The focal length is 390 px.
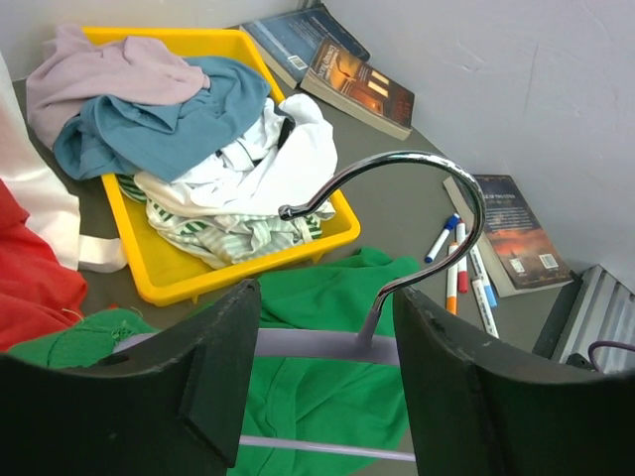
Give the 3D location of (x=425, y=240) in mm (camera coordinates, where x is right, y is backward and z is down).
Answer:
(150, -568, 3)

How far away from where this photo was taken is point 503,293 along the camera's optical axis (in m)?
0.553

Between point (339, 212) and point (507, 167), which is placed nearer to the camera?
point (339, 212)

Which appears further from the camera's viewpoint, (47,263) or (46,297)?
(47,263)

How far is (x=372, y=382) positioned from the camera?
0.410 meters

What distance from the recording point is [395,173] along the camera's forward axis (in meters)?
0.621

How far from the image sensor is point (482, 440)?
6.4 cm

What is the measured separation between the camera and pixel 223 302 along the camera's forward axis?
116mm

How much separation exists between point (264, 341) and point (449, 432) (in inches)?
3.26

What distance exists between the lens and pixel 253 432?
336 millimetres

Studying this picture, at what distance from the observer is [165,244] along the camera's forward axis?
0.428 metres

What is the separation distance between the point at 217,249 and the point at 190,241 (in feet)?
0.121

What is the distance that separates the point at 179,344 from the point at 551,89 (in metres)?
0.679

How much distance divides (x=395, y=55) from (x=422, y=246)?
39.1cm

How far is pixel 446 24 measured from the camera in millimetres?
637

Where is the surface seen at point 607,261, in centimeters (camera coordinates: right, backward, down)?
(49.3, -66.2, 3.9)

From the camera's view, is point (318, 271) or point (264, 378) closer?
point (264, 378)
